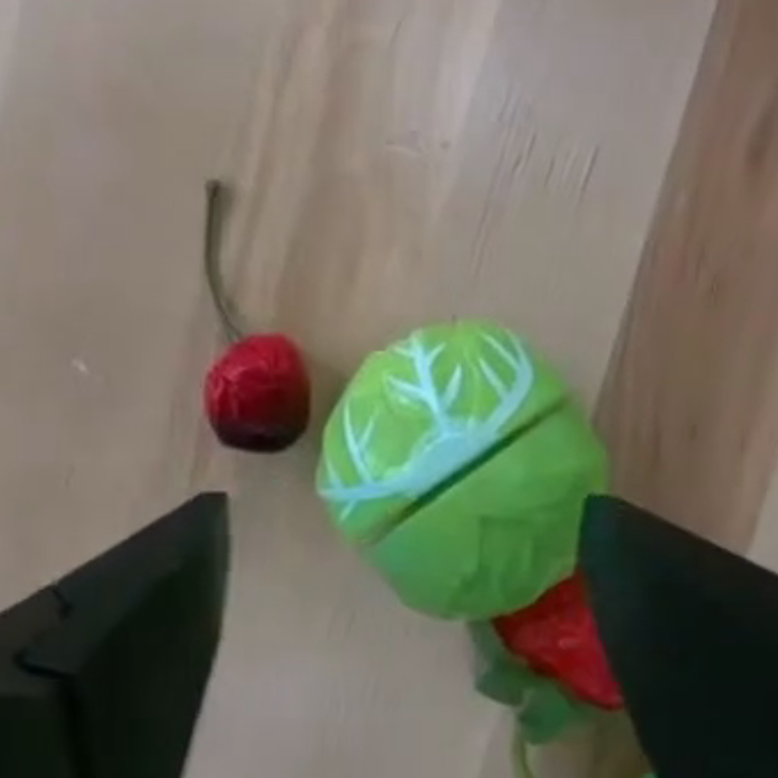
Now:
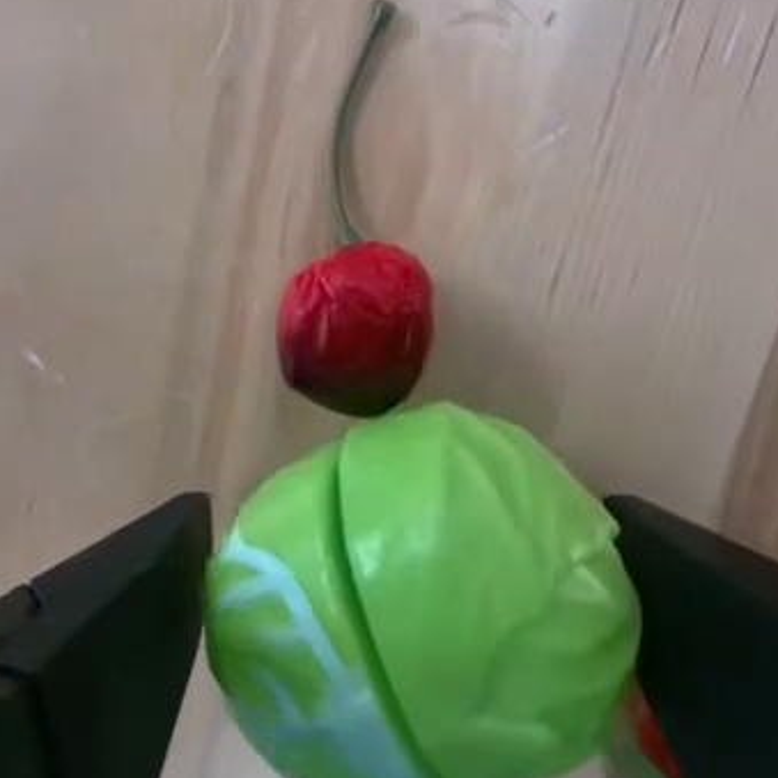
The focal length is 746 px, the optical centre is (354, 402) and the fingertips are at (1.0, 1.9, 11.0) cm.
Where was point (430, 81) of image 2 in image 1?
[365, 185]
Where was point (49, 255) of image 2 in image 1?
[93, 295]
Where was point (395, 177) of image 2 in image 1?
[337, 253]
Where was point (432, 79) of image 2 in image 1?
[367, 183]
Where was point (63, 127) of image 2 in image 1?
[110, 211]
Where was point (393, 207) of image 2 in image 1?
[337, 273]
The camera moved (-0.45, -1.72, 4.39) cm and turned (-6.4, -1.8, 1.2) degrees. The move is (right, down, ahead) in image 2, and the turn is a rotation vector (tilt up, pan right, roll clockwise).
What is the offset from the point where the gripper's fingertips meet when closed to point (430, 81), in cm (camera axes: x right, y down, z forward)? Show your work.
In image 1: (365, 185)
Lens distortion: small
Corrected for the turn = (365, 185) rotated by (6.4, 1.8, -1.2) degrees = (384, 90)
Shift in x = 384 - 430 = -46 px
Pixels from centre = 384 - 354 = 30 px
Depth = (focal length * move right - pixels from centre * move ahead) / shift = (746 * (-0.45) - 30 * 4.39) / (-46) = (-335.7 - 131.7) / (-46) = -467.4 / (-46) = 10.2 cm
Right of the camera = (x - centre x) * depth / focal length = (430 - 354) * 10.2 / 746 = 1.0 cm
Down from the camera = (y - centre y) * depth / focal length = (81 - 402) * 10.2 / 746 = -4.4 cm
Offset = (right, down, depth) - fingertips = (1.0, -4.4, 10.2) - (1.0, 1.9, 11.0) = (0.0, -6.3, -0.8) cm
Between the fingers? no
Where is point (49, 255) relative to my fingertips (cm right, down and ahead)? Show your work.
In image 1: (93, 295)
Lens distortion: small
Corrected for the turn = (93, 295) rotated by (6.4, 1.8, -1.2) degrees = (111, 215)
Shift in x = 111 - 49 = 62 px
Pixels from centre = 111 - 354 = -243 px
Depth = (focal length * move right - pixels from centre * move ahead) / shift = (746 * (-0.45) - (-243) * 4.39) / 62 = (-335.7 - (-1066.77)) / 62 = 731.07 / 62 = 11.8 cm
Right of the camera = (x - centre x) * depth / focal length = (49 - 354) * 11.8 / 746 = -4.8 cm
Down from the camera = (y - centre y) * depth / focal length = (255 - 402) * 11.8 / 746 = -2.3 cm
Offset = (right, down, depth) - fingertips = (-4.8, -2.3, 11.8) - (1.0, 1.9, 11.0) = (-5.8, -4.2, 0.8) cm
Between the fingers? no
